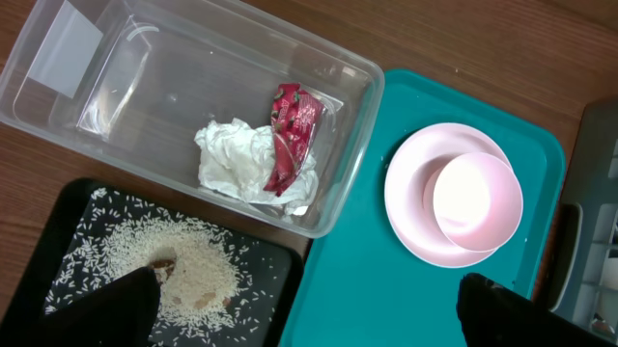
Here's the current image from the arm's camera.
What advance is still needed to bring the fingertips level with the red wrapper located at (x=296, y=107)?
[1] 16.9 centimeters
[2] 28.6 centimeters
2
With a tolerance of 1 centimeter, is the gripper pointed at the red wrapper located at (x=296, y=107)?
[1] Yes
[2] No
2
